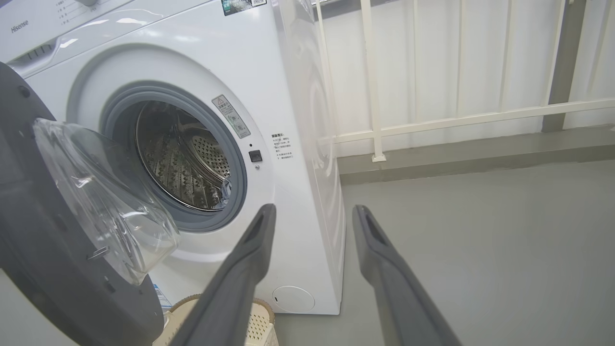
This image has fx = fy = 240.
- Distance (the basket at [259, 317], the white railing at [432, 125]): 1.036 m
- camera depth of the white railing at [432, 125]: 1.074 m
- camera depth of the basket at [259, 317]: 0.507 m
- viewer distance to the spot at [473, 80]: 1.015 m
- the spot at [324, 244] range from camera: 0.471 m
- distance from the spot at [473, 80] to the spot at [414, 205]: 0.630 m
- estimated depth of the spot at [448, 35]: 0.951 m
- depth of the spot at [436, 289]: 0.568 m
